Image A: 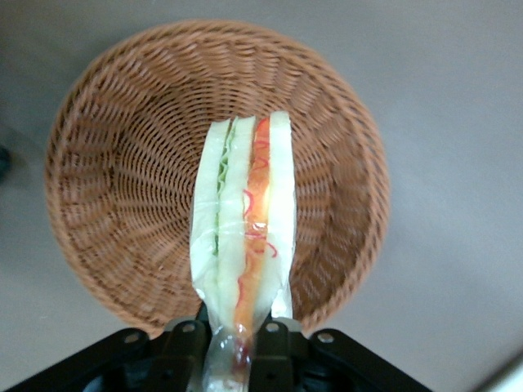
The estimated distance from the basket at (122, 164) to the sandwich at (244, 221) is 220 mm.
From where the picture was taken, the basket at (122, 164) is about 305 mm away.
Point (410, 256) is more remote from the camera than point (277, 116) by 181 mm.
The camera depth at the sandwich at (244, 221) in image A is 131 mm.
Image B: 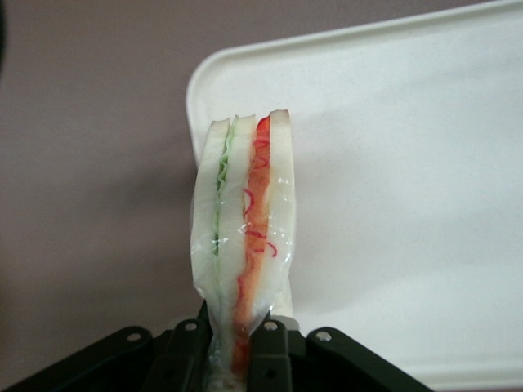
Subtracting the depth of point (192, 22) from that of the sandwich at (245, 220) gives -93 mm.
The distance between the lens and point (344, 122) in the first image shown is 251 mm.
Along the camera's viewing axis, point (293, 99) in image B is 218 mm out.
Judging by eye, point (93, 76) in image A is 243 mm from the camera.
